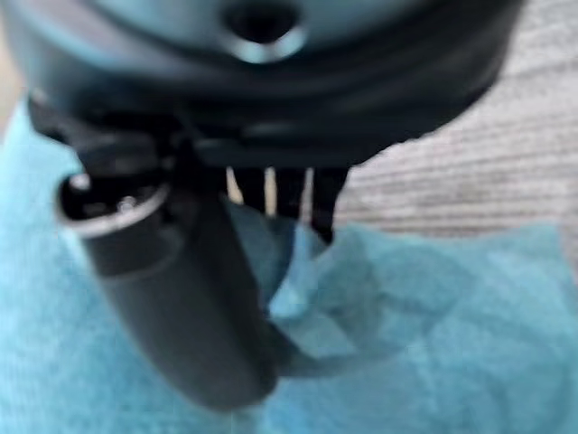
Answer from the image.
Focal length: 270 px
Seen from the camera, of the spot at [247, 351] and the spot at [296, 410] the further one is the spot at [296, 410].
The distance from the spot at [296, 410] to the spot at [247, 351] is 6 centimetres.
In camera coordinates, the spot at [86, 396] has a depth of 10 centimetres.
